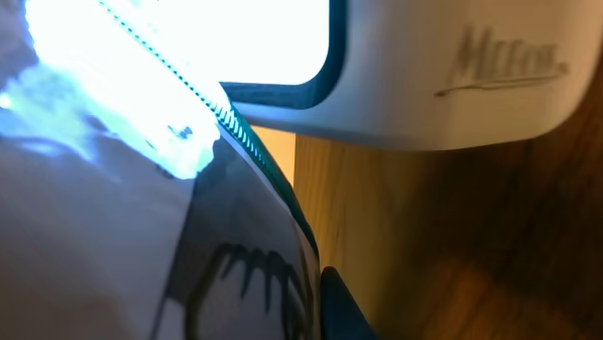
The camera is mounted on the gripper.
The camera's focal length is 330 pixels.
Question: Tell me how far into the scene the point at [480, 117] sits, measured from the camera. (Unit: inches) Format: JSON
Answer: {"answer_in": 3}

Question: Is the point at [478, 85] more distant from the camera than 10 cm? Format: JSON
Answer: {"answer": false}

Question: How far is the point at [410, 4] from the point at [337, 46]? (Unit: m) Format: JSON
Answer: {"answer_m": 0.02}

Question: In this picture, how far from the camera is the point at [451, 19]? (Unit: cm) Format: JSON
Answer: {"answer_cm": 7}

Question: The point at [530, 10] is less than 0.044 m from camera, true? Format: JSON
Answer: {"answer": false}

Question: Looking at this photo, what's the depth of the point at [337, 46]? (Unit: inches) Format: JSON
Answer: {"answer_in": 3}

